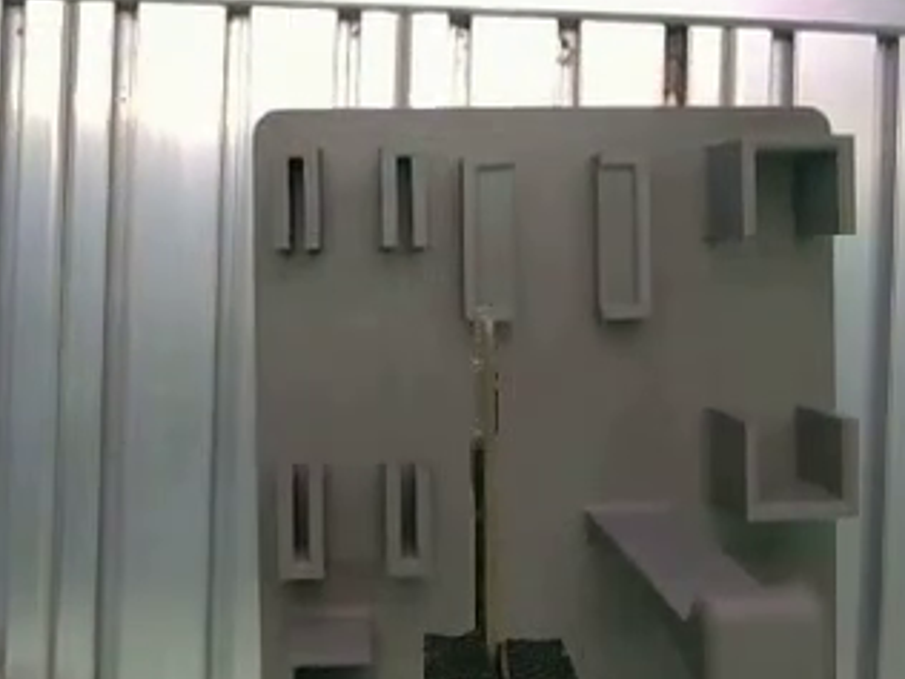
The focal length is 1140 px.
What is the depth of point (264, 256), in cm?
40.1
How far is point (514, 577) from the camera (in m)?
0.40
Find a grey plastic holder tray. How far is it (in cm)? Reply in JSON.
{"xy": [642, 250], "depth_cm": 39.6}
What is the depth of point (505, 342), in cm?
40.3
